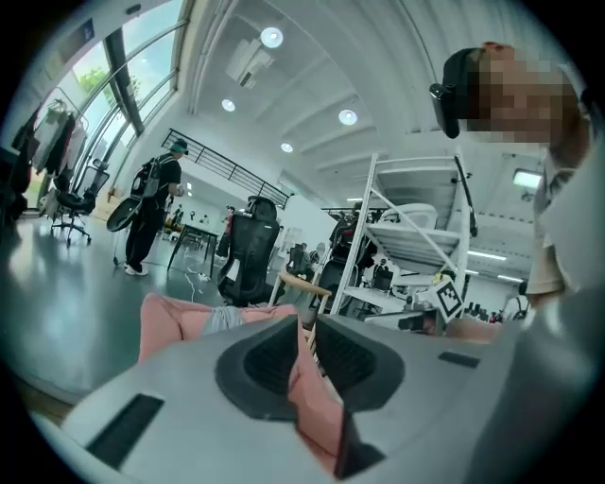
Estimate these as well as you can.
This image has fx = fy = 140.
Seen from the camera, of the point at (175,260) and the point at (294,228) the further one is the point at (294,228).
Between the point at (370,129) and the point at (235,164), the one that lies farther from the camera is the point at (235,164).
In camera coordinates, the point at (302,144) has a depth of twenty feet.
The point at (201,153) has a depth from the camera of fourteen feet.
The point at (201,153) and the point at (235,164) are five feet apart.
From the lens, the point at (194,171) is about fourteen feet away.
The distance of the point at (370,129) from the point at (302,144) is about ten feet.
